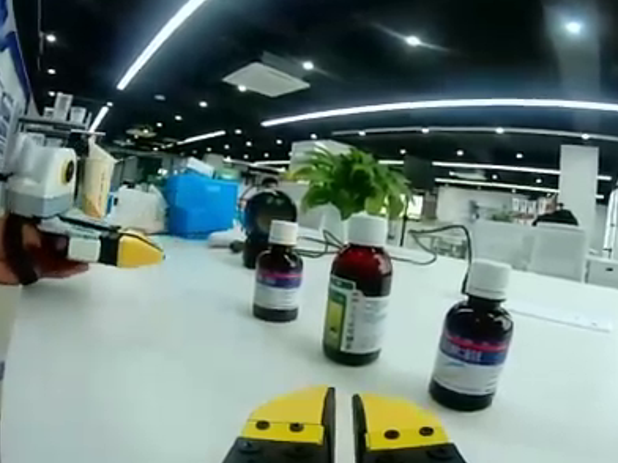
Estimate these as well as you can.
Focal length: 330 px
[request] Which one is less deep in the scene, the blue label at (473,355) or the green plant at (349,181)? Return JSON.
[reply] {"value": "blue label"}
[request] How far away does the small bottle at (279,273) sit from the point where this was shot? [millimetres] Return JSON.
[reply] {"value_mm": 312}
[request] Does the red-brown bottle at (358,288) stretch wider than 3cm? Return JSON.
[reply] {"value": true}
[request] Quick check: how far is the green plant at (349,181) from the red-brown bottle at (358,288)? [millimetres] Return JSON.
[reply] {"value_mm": 754}
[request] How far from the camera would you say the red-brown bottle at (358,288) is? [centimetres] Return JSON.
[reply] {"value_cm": 23.9}
